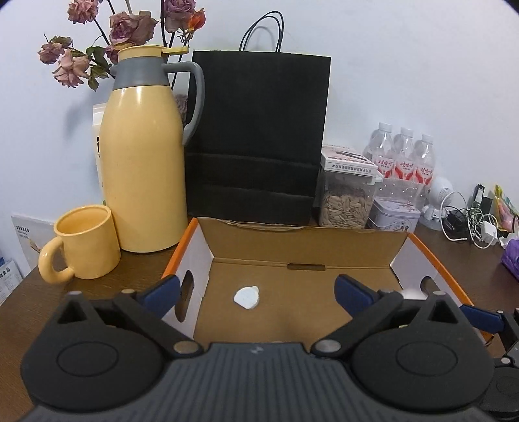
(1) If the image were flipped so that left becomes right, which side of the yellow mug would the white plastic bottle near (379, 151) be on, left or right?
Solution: left
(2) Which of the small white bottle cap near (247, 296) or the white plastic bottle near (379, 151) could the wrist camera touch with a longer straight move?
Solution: the white plastic bottle
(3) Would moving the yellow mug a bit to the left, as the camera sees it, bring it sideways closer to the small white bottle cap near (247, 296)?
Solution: no
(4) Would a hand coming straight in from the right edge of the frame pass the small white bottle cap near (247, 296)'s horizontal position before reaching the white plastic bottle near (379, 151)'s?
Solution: no
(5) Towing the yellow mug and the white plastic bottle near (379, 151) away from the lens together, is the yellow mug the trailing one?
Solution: yes
